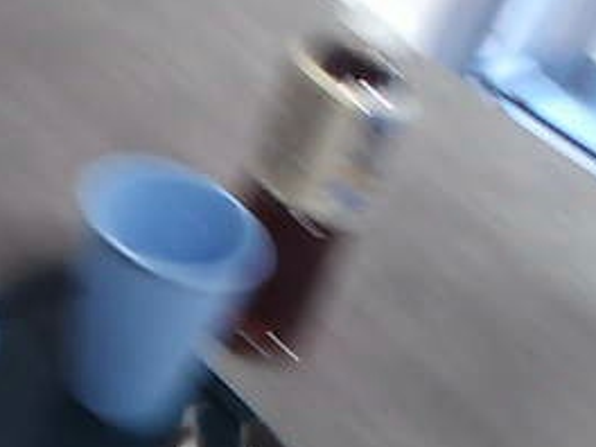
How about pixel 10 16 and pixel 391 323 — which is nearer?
pixel 391 323

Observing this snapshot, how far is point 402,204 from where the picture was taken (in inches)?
32.76

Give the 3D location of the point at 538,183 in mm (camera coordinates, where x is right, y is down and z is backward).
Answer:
(221, -37, -966)

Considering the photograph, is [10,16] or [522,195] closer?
[10,16]

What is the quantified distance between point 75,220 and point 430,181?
350 millimetres

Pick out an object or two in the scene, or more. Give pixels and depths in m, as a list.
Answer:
- dark bottle (314,199): 0.532 m

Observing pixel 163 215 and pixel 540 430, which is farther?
pixel 540 430

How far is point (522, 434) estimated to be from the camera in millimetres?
650

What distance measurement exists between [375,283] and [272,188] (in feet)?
0.668

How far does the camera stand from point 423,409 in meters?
0.630

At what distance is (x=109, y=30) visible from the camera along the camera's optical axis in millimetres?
886

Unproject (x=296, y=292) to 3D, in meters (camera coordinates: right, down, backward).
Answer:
(-0.001, 0.039, -0.574)

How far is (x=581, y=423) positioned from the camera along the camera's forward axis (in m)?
0.683

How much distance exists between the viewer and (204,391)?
56.2cm

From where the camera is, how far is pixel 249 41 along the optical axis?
0.977 metres

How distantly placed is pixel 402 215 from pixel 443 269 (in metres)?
0.066

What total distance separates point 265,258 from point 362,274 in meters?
0.178

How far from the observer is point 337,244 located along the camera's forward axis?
564 mm
